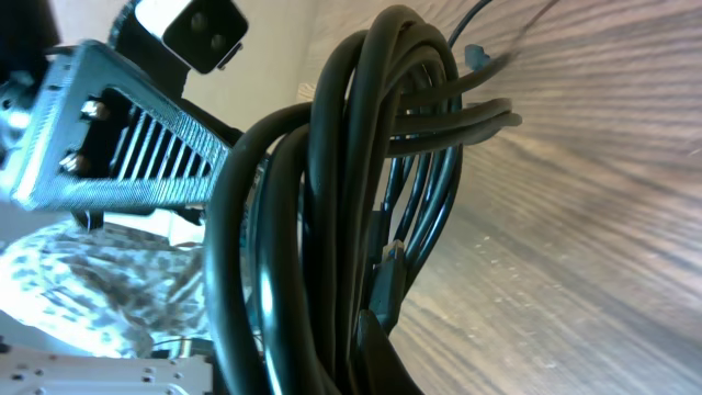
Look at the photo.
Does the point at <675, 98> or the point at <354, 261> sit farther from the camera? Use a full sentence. Of the two, the point at <675, 98> and the point at <354, 261>, the farther is the point at <675, 98>.
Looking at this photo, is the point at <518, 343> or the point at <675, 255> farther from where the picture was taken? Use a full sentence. Of the point at <518, 343> and the point at <675, 255>, the one farther from the camera is the point at <518, 343>.
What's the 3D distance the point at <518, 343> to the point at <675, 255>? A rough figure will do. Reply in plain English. Straight-line distance, the point at <518, 343> to the point at <675, 255>: 11 centimeters.
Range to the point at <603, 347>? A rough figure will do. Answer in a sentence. The camera's distance to the point at <603, 347> comes out to 20 centimeters.
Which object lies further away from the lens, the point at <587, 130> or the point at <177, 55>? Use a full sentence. Of the point at <587, 130> and the point at <177, 55>, the one farther from the camera is the point at <587, 130>.
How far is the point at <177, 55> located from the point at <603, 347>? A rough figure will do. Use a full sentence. As the crow flies, the point at <177, 55> to the point at <603, 347> is 29 centimeters.
